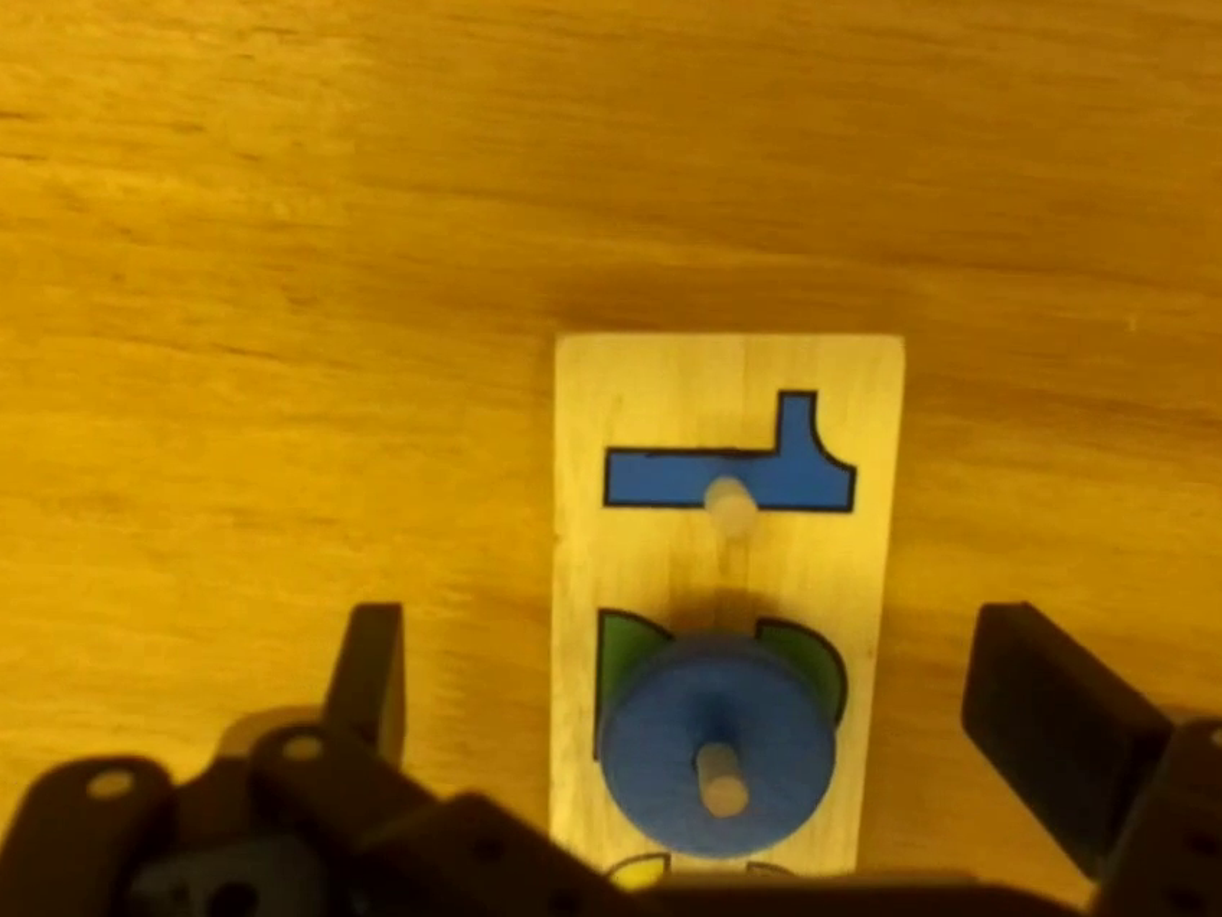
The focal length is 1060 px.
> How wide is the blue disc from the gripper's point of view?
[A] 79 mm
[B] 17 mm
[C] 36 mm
C
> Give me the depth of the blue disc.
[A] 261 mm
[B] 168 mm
B
